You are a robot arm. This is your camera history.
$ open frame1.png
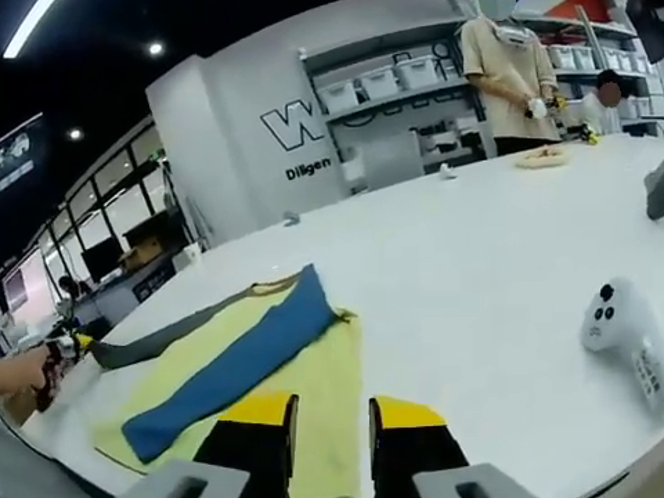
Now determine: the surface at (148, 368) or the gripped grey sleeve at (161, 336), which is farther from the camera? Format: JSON {"answer": "gripped grey sleeve at (161, 336)"}
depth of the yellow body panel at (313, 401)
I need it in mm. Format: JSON {"answer_mm": 247}
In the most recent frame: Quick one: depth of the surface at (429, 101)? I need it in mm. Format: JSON {"answer_mm": 2501}
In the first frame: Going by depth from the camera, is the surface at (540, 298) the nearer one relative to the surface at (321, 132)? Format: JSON {"answer": true}
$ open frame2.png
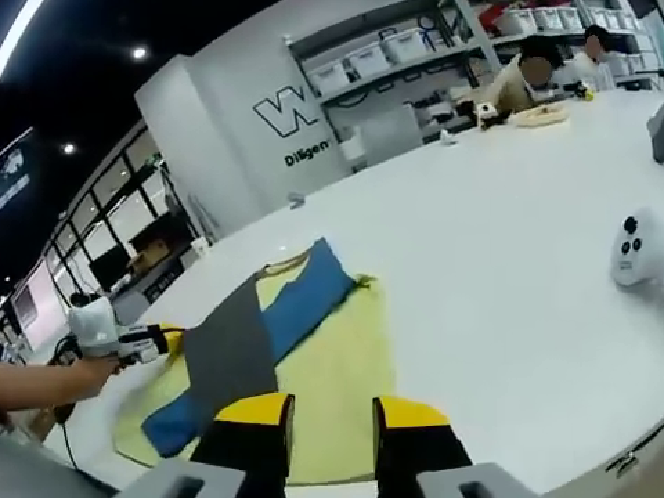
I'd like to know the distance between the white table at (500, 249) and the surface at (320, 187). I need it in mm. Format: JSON {"answer_mm": 2725}
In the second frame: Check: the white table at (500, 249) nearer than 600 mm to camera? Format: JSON {"answer": true}
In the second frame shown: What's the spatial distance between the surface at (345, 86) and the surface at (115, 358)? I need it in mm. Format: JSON {"answer_mm": 2231}
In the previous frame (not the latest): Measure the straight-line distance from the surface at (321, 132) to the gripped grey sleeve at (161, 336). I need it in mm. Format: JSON {"answer_mm": 2579}
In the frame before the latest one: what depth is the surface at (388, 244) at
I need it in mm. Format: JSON {"answer_mm": 585}
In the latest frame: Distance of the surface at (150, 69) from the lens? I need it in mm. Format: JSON {"answer_mm": 2287}
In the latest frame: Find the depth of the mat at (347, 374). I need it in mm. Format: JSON {"answer_mm": 234}
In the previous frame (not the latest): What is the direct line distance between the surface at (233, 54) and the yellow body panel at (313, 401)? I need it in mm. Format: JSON {"answer_mm": 3293}
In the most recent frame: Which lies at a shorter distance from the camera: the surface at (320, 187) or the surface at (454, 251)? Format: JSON {"answer": "surface at (454, 251)"}
